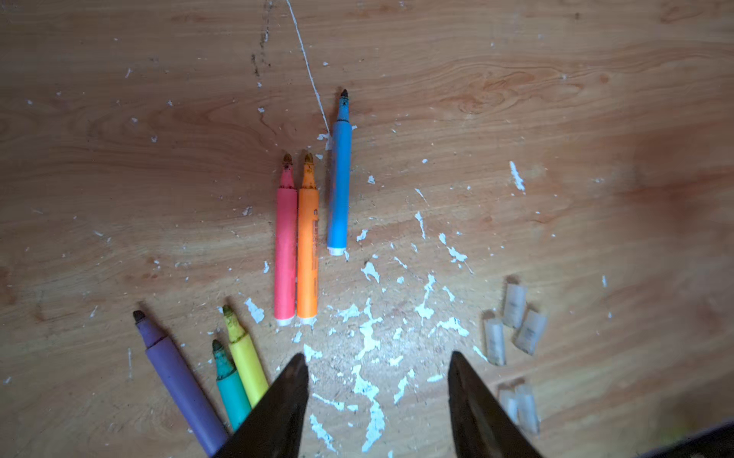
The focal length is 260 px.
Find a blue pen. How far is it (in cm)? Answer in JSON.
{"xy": [342, 128], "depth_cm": 20.1}
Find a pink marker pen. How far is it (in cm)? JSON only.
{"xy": [286, 223], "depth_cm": 19.6}
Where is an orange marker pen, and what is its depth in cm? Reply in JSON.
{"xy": [307, 193], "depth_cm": 19.8}
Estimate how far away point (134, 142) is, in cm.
18.9
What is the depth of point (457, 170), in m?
0.23
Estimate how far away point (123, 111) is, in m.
0.19
